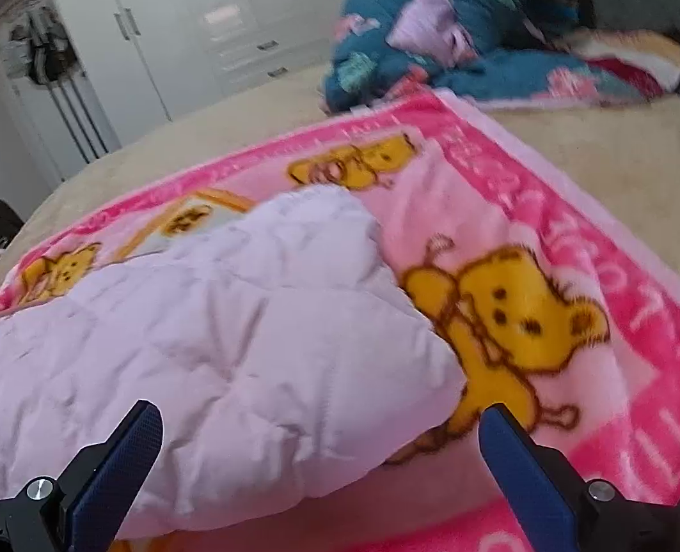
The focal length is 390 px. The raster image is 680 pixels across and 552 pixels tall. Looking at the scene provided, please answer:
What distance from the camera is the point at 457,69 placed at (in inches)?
32.28

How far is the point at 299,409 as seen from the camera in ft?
0.557

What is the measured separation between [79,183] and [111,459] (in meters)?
1.600

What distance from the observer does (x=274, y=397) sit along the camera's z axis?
0.589 feet

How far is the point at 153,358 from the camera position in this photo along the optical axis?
0.217 metres

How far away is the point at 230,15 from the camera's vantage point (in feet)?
6.836

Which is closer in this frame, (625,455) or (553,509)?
(553,509)

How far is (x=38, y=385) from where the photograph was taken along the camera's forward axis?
8.75 inches

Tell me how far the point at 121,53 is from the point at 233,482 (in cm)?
278.2

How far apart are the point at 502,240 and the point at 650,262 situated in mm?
159

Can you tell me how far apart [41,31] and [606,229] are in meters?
3.697

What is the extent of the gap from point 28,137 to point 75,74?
0.712 m

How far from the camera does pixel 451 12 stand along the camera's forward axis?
82.2 cm

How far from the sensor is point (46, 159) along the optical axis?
2.647 meters

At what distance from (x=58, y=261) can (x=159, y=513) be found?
0.688 metres

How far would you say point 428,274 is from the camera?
357mm

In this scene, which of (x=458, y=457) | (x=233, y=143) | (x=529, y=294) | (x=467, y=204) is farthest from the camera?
(x=233, y=143)

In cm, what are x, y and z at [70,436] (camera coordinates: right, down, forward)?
(-17.1, 10.1, 19.2)

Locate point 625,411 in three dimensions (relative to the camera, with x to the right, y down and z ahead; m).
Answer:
(0.179, 0.080, 0.185)

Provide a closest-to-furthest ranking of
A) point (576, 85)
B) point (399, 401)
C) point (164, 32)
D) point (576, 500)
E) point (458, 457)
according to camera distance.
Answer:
point (576, 500) < point (399, 401) < point (458, 457) < point (576, 85) < point (164, 32)

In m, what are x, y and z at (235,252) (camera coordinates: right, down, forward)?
(-0.078, -0.018, 0.286)

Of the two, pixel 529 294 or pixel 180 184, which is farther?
pixel 180 184

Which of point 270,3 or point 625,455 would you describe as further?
point 270,3
